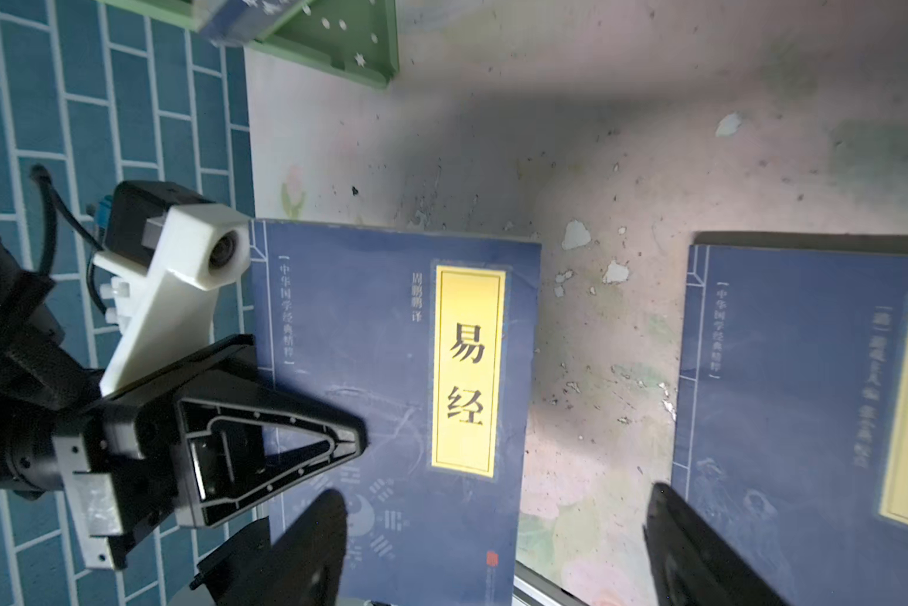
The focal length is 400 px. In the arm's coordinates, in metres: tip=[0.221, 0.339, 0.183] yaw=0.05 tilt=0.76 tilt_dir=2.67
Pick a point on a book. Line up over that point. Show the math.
Book: pixel (395, 318)
Where the gripper would land: (678, 343)
Error right in the image ≈ -0.081 m
Error up in the image ≈ 0.026 m
Image right, in the arm's axes = (cos(yaw), sin(yaw)) = (cos(0.05), sin(0.05)) = (0.999, 0.050)
Image up, in the arm's axes = (-sin(yaw), cos(yaw)) = (-0.050, 0.999)
Move = error right × image right + error up × image up = -0.081 × (0.999, 0.050) + 0.026 × (-0.050, 0.999) = (-0.082, 0.022) m
Target = tip + move = (0.221, 0.339) + (-0.082, 0.022) = (0.139, 0.361) m
Distance to move = √((-0.082)² + 0.022²) = 0.085 m
Lined up before the move (within 0.02 m)? 0.085 ≥ 0.02, so no
